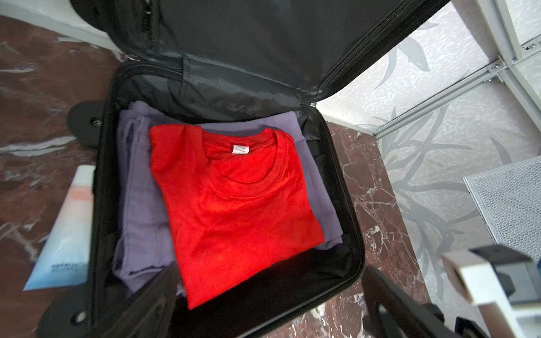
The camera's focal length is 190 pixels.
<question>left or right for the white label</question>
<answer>left</answer>
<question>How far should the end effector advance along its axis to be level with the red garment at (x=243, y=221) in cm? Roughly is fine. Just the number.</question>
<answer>15</answer>
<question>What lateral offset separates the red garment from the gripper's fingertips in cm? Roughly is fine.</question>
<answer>3 to the left</answer>
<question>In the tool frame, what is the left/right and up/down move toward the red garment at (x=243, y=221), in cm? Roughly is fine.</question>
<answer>3 to the left, 10 down</answer>
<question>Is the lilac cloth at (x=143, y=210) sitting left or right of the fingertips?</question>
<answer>left</answer>
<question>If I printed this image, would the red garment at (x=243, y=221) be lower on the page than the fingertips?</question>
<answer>no</answer>
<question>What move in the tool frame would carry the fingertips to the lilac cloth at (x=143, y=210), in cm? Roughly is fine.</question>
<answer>13 to the left, 4 down, 10 forward</answer>
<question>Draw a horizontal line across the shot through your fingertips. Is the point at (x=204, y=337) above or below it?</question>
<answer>below</answer>
